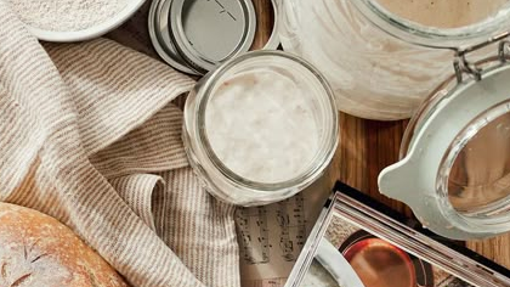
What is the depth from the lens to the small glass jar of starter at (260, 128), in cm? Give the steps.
Opposite edges: (182, 128), (339, 129)
Actual span across the line of sight ~ 14.5 cm
Span in pixels = sqrt((339 - 182)**2 + (129 - 128)**2) = 157 px
Focal length ~ 820 px
Distance from the camera = focal length * actual span / span in pixels = 820 * 14.5 / 157 = 75.7 cm
